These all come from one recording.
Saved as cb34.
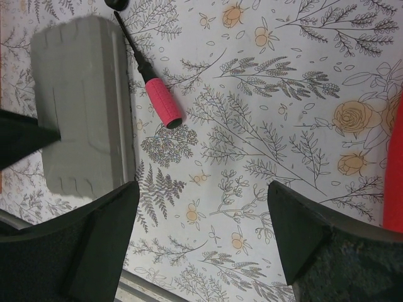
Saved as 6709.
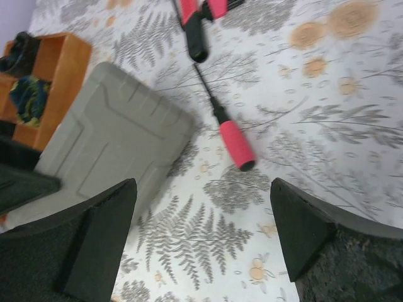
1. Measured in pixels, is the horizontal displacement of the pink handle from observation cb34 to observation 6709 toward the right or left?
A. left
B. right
B
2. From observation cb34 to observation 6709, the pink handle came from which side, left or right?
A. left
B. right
A
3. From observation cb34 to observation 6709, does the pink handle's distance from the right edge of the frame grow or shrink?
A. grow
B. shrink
B
